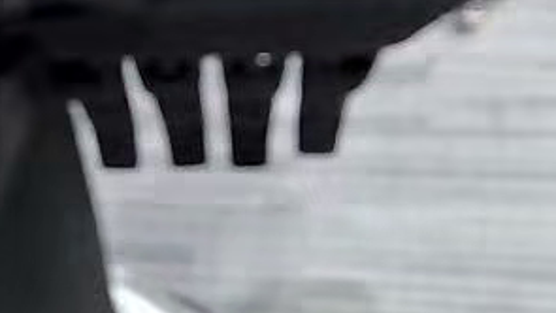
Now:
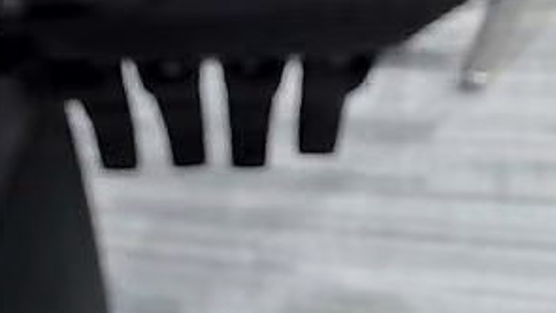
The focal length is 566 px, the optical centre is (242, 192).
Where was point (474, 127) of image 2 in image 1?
[468, 66]
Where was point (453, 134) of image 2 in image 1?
[449, 74]
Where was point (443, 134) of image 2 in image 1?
[441, 73]
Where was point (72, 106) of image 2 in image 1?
on the gripper
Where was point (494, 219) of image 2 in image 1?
[492, 153]
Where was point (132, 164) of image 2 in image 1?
on the gripper
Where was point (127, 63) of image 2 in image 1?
on the gripper
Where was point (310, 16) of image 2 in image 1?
on the gripper
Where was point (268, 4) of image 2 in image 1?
on the gripper
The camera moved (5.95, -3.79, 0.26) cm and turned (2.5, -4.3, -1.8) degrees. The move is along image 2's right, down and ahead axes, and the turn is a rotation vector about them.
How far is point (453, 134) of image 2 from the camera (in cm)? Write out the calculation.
Same point in image 1: (449, 74)
Lens distortion: small
Corrected for the turn = (449, 74) rotated by (-2.5, 4.3, 1.8) degrees = (500, 104)
Parallax in x = 500 - 453 = 47 px
Pixels from centre = 500 - 242 = 258 px
Depth = (focal length * move right - pixels from centre * move ahead) / parallax = (566 * 5.95 - 258 * 0.26) / 47 = (3367.7 - 67.08) / 47 = 3300.62 / 47 = 70.2 cm
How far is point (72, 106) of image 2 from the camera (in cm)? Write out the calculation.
Same point in image 1: it moves with the camera, so can't triangulate
Estimated depth ~ 7.8 cm
